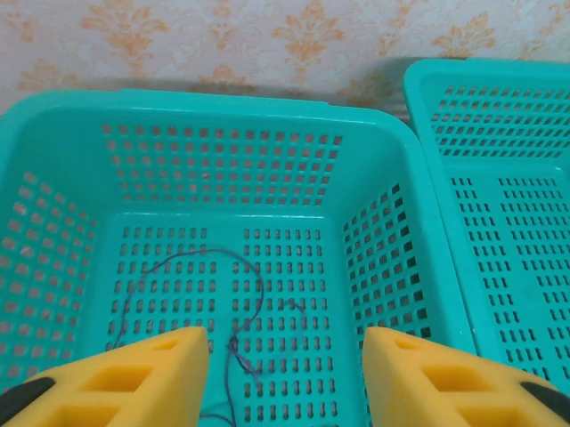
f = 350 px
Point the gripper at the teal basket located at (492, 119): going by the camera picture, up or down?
Go up.
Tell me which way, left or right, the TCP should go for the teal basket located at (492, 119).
Easy: right.
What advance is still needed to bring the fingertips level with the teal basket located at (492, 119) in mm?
Approximately 261 mm.
